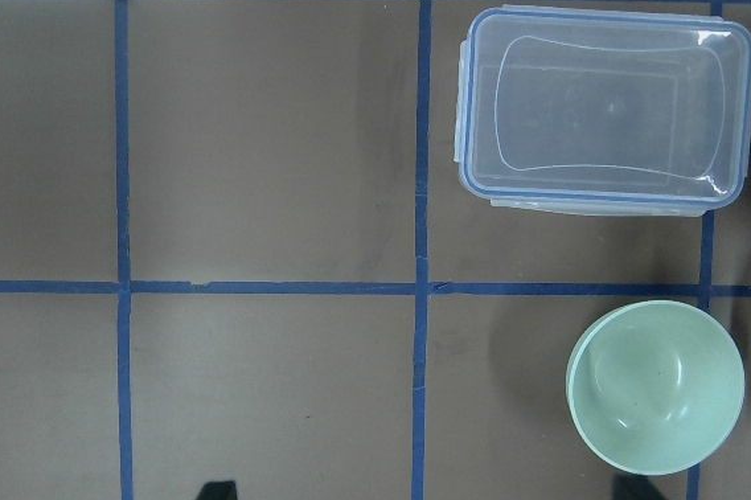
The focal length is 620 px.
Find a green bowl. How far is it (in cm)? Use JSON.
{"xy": [656, 385], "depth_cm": 51.4}
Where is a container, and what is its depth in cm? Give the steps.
Location: (594, 111)
Edges: (458, 104), (750, 121)
Size in pixels = √((750 - 458)² + (121 - 104)²) = 292 px
Real size ≈ 20.5 cm
Depth = focal length × real size / size in pixels = 620 × 20.5 / 292 = 43.5 cm
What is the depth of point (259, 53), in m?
0.49
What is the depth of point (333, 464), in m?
0.52
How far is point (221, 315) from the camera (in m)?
0.51
